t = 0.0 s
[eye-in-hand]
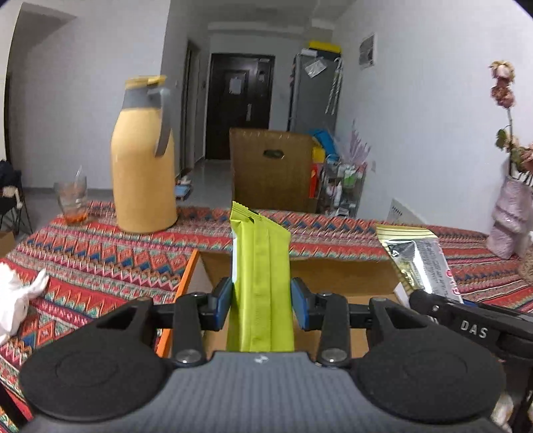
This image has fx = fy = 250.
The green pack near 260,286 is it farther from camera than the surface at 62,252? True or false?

False

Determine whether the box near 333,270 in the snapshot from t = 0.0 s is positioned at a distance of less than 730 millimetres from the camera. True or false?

True

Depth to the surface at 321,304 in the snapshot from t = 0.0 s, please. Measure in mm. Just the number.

107

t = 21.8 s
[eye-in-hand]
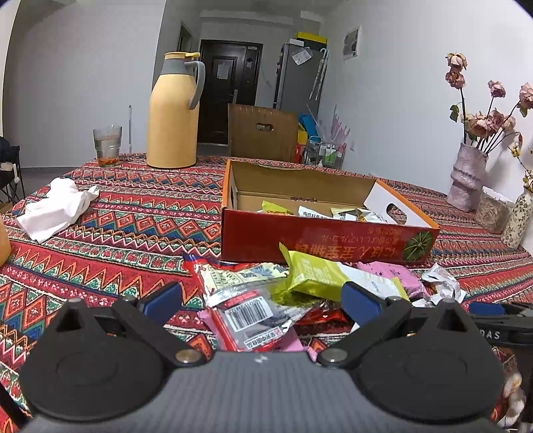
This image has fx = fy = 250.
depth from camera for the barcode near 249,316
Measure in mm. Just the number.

168

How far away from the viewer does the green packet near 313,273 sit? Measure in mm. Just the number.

207

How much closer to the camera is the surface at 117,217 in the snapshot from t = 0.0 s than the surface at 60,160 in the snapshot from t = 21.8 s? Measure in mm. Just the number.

1969

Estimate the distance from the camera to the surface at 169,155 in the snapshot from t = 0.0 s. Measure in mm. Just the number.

455

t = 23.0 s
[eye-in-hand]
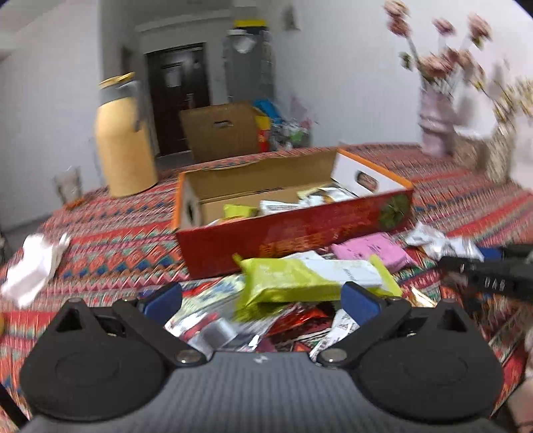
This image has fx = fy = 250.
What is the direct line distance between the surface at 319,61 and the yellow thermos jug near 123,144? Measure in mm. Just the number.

1715

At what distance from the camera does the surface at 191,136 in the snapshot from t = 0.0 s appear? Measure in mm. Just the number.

3596

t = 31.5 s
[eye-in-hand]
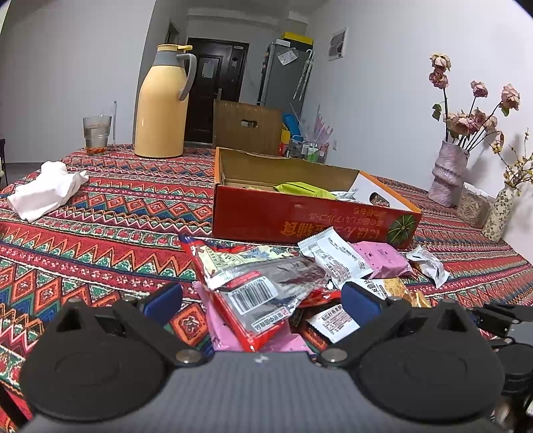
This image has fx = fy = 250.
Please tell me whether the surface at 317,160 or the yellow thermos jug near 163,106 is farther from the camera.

surface at 317,160

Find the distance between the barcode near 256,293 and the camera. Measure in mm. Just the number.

166

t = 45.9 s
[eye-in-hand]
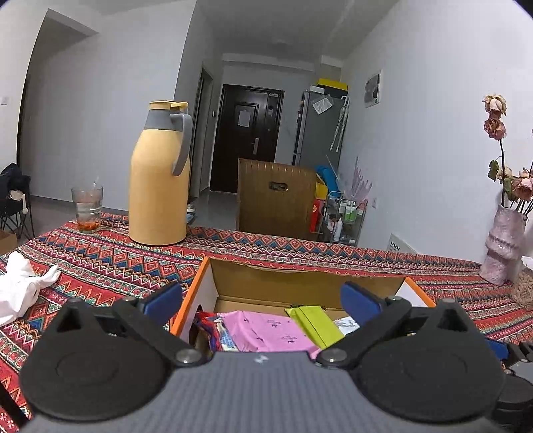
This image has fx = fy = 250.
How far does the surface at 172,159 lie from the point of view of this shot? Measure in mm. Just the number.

468

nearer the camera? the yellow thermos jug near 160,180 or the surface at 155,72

yellow thermos jug near 160,180

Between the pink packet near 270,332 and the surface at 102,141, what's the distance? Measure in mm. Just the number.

3160

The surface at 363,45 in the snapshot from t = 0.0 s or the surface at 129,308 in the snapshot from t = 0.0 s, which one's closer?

surface at 129,308 in the snapshot from t = 0.0 s

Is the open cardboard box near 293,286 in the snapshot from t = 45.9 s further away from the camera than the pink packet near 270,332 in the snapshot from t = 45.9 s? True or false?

True

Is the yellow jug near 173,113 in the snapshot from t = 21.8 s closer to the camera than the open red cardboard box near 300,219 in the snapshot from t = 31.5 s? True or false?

False

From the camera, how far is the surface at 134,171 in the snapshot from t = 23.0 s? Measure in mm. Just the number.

559

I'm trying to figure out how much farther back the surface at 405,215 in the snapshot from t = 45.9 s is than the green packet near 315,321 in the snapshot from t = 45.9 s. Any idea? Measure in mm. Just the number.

1101

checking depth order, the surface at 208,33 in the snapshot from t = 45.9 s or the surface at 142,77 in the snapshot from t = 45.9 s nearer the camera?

surface at 142,77 in the snapshot from t = 45.9 s

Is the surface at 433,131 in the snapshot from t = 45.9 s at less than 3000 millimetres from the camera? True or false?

True

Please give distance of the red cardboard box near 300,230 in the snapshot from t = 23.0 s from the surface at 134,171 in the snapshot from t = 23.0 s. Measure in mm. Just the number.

475

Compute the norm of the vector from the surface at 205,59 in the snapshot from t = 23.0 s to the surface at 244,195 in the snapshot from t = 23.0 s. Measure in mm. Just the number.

4712

